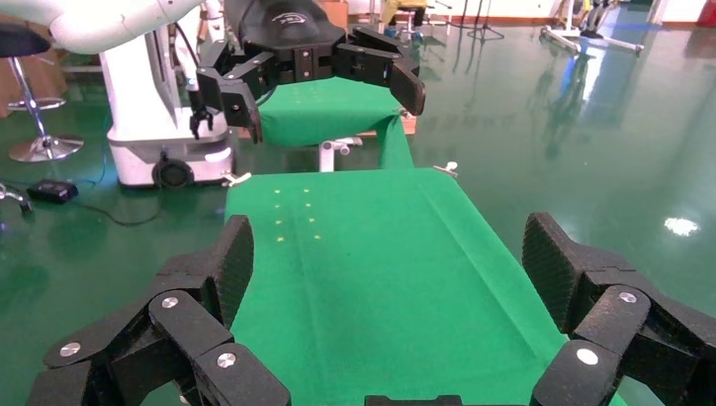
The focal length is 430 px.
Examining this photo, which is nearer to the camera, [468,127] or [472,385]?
[472,385]

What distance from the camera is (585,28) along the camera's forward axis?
159.15 inches

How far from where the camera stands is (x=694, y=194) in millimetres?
1829

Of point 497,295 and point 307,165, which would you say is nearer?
point 497,295

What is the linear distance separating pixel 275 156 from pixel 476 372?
5.015ft

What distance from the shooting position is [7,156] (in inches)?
75.55

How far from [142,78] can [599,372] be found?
1779 mm

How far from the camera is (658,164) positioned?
204.6 cm

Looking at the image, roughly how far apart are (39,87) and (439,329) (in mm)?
2428

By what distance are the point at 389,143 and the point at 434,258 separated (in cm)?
61.4

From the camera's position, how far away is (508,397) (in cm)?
60.4

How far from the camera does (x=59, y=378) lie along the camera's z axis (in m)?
0.079

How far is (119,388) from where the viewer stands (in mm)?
91

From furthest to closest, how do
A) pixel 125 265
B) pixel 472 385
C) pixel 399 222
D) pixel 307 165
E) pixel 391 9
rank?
pixel 391 9 → pixel 307 165 → pixel 125 265 → pixel 399 222 → pixel 472 385

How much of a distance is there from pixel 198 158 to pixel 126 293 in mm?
657

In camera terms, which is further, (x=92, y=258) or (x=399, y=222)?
(x=92, y=258)

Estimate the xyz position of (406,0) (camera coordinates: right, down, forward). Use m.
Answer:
(0.434, -1.790, 3.793)

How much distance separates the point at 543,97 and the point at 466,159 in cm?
104.6

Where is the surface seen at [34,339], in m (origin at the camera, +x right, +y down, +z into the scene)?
(-0.853, 0.358, 1.133)

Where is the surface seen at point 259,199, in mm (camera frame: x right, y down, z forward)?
(-233, -8, 1027)

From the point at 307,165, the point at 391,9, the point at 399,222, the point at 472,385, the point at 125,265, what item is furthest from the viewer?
the point at 391,9

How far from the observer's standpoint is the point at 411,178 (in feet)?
3.617

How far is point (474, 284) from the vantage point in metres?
0.787
